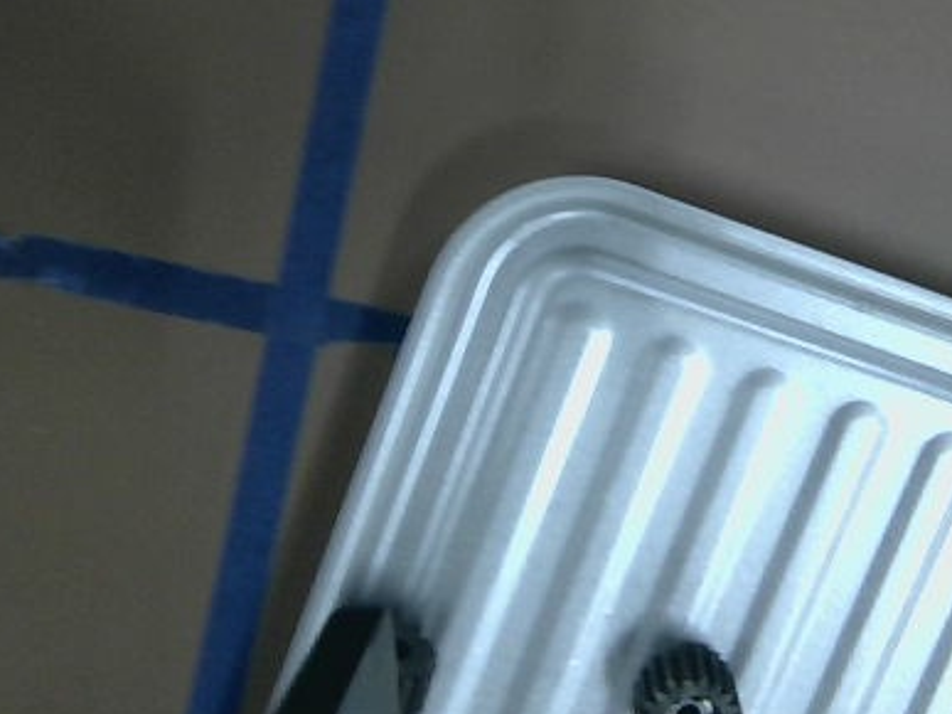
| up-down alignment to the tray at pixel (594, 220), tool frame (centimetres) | up 5 |
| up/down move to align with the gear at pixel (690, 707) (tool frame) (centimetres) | down 5 |
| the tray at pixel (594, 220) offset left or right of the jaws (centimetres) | left 2 |
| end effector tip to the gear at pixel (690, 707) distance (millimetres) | 78 |
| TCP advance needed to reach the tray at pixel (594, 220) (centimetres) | 6 |
